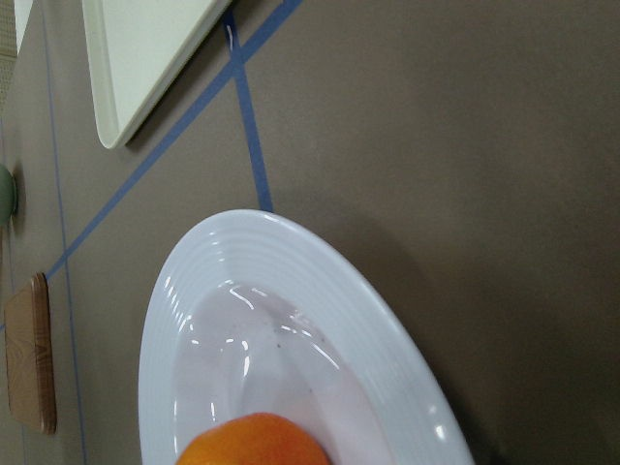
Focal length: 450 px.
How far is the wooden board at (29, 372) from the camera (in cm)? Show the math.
Real size ≈ 20.0 cm
Edges: (24, 287), (33, 428)
Size in pixels = √((33 − 24)² + (428 − 287)²) = 141 px
Depth = focal length × real size / size in pixels = 450 × 20.0 / 141 = 63.8 cm
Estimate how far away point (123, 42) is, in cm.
36.5
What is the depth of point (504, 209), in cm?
13.6
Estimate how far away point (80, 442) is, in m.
0.51
